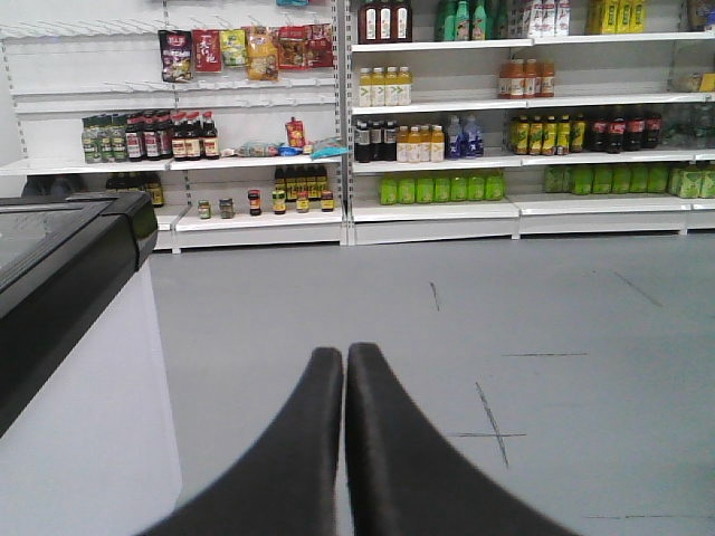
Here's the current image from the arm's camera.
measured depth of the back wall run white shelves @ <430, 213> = 3.025m
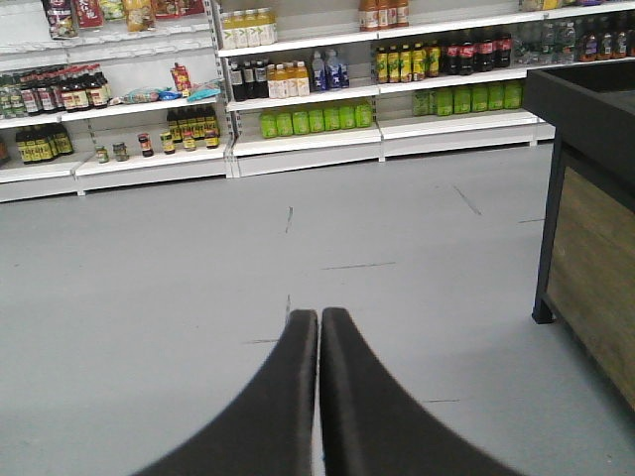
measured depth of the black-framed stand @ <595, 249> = 1.149m
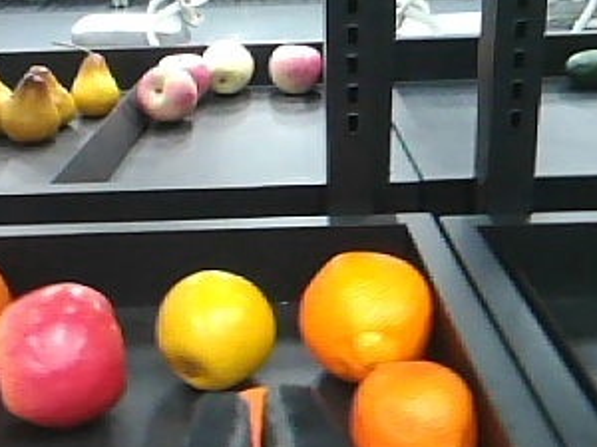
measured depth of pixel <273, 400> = 0.116m
